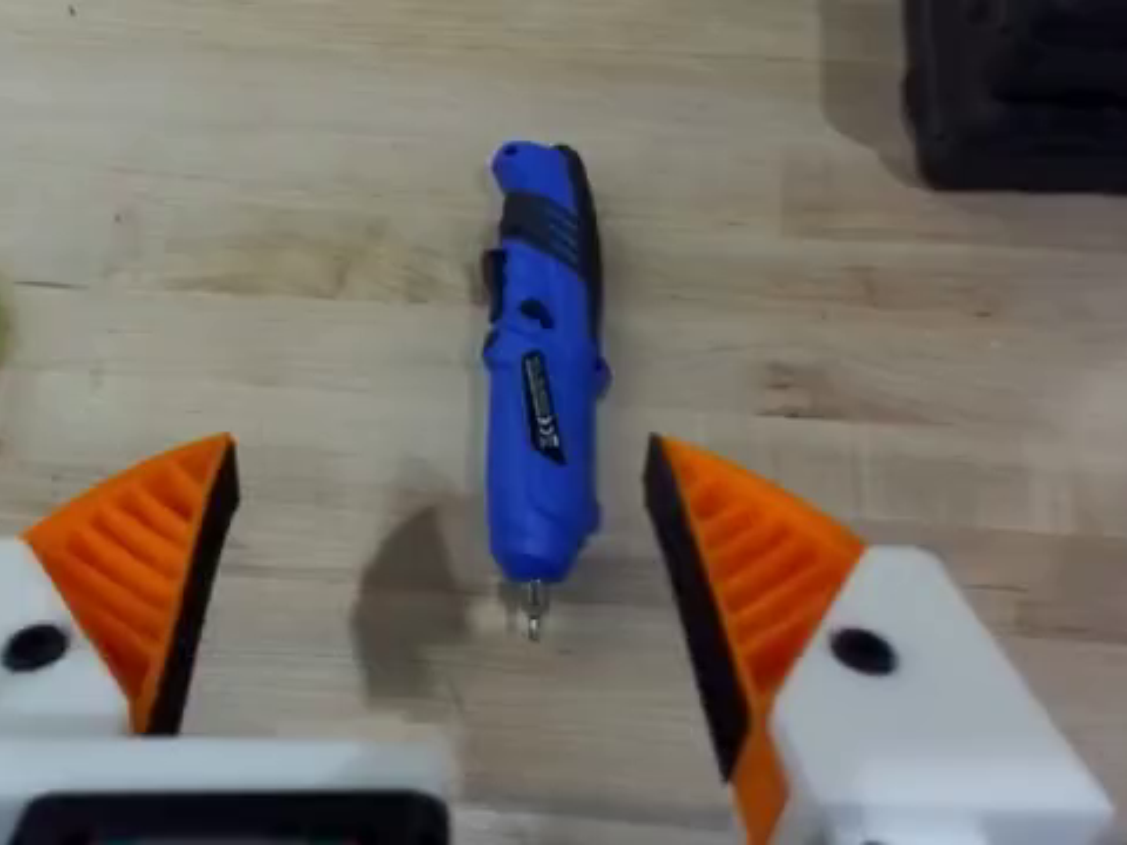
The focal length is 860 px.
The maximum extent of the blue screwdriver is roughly 20.2 cm.
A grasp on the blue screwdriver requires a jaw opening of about 5.1 cm.
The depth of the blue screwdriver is 38.6 cm.
